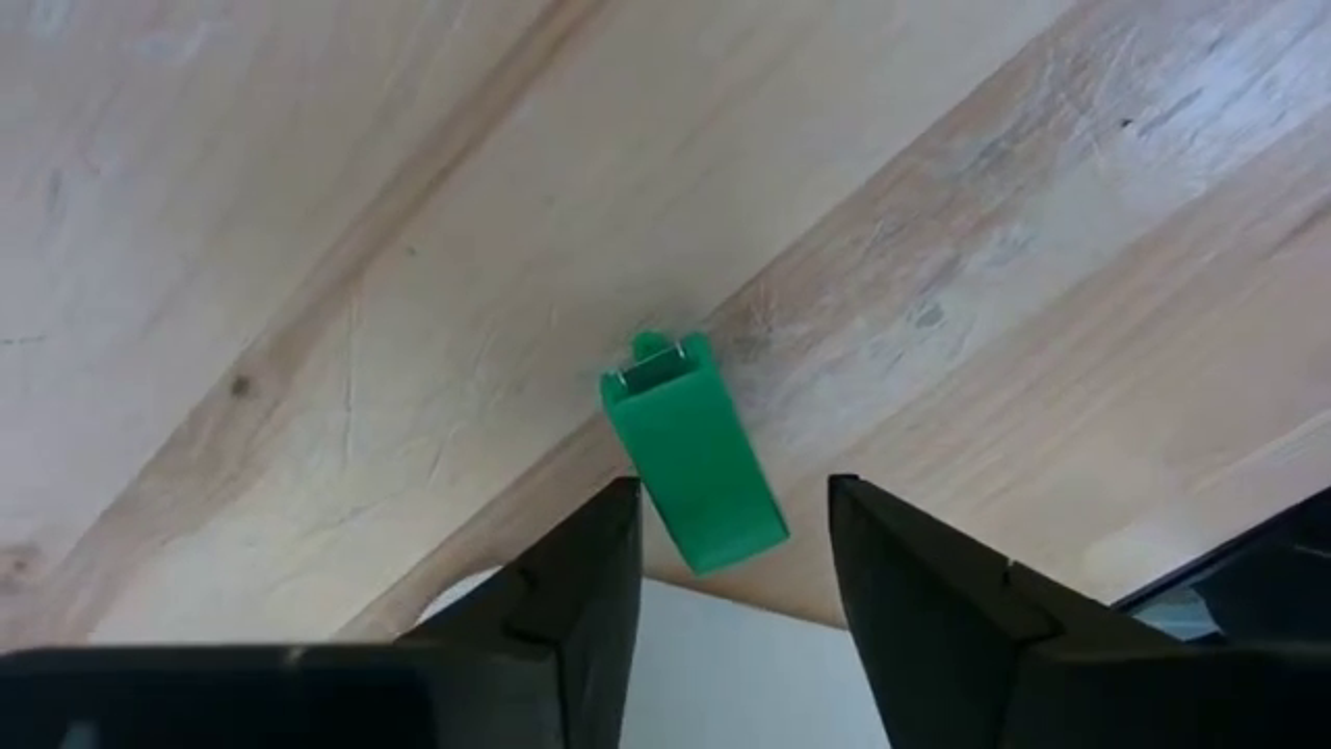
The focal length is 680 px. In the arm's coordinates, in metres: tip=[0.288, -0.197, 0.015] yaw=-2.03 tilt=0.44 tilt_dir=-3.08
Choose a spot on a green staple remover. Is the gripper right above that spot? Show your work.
Green staple remover: pixel (668, 398)
Spot straight below the gripper: (733, 498)
Error right in the image ~ -0.009 m
Error up in the image ~ 0.018 m
Image right, in the arm's axes = (cos(yaw), sin(yaw)) = (cos(-2.03), sin(-2.03)) = (-0.443, -0.896)
Image up, in the arm's axes = (-sin(yaw), cos(yaw)) = (0.896, -0.443)
Move = error right * image right + error up * image up = -0.009 * (-0.443, -0.896) + 0.018 * (0.896, -0.443) = (0.020, 0.000) m
Goal = tip + move = (0.288, -0.197) + (0.020, 0.000) = (0.308, -0.197) m
Distance to move = sqrt(0.020**2 + 0.000**2) = 0.02000 m
Lined up (within 0.02 m)? 0.02000 >= 0.02, so no
